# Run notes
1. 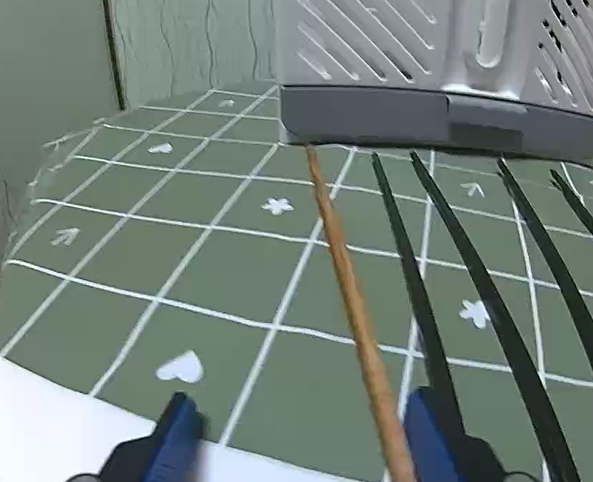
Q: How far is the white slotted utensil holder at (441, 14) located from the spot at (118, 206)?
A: approximately 21.4 cm
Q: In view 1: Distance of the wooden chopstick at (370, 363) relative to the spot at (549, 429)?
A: approximately 6.4 cm
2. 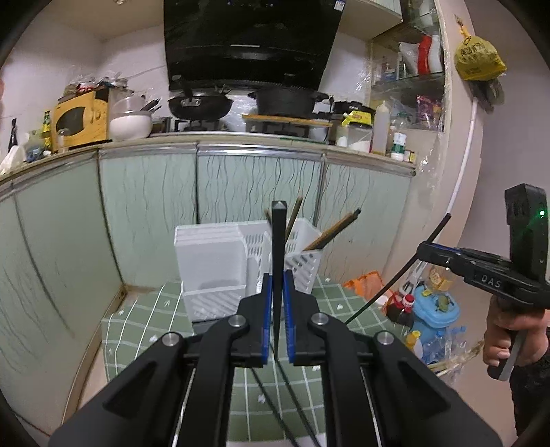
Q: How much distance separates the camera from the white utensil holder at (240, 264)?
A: approximately 32.1 cm
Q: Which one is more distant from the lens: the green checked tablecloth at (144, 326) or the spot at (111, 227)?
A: the spot at (111, 227)
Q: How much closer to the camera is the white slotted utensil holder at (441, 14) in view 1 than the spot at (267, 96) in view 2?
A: 60.4 cm
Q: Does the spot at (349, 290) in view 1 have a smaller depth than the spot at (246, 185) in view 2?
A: yes
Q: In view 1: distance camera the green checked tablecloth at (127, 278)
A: approximately 17.5 cm
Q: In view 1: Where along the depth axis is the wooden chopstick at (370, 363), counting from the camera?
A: approximately 13.8 cm
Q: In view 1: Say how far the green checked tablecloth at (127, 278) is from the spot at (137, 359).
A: approximately 4.6 cm
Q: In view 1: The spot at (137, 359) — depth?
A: approximately 14.1 cm
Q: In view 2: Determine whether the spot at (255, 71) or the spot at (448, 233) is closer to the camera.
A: the spot at (448, 233)
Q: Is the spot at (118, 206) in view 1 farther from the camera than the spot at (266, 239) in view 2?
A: no
